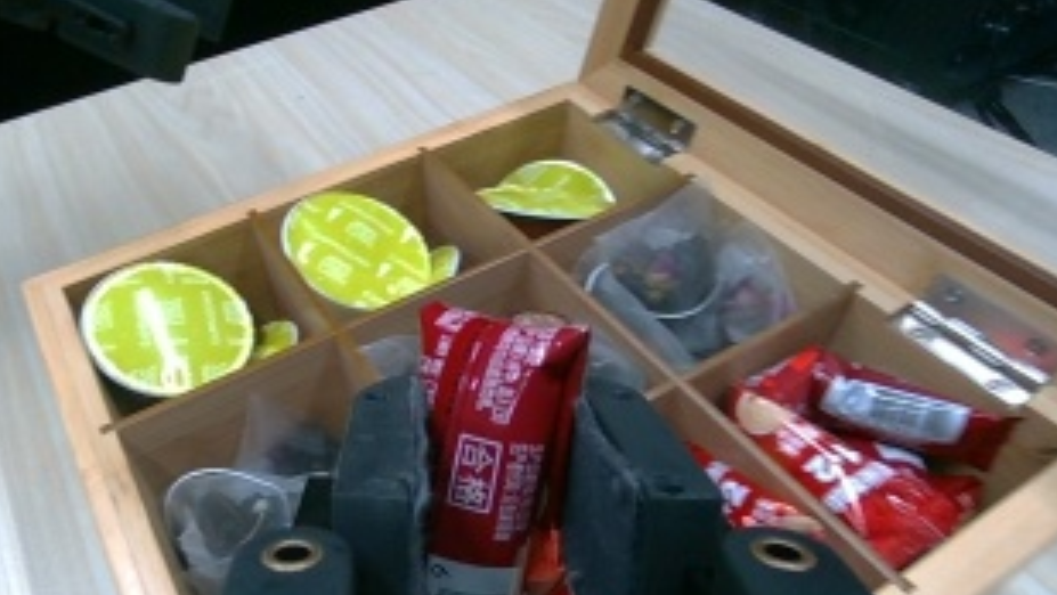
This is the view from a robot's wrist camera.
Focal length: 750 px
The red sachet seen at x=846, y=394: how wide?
That'd be about 2 cm.
